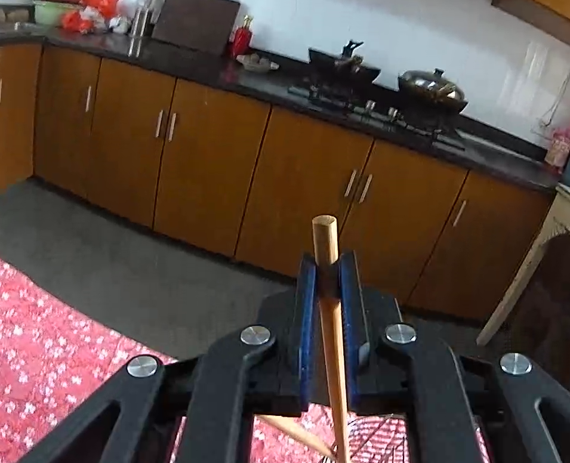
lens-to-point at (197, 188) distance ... 5 feet
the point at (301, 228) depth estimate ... 5 feet
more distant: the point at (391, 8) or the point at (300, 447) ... the point at (391, 8)
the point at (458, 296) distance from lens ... 5 feet
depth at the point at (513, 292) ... 4 feet
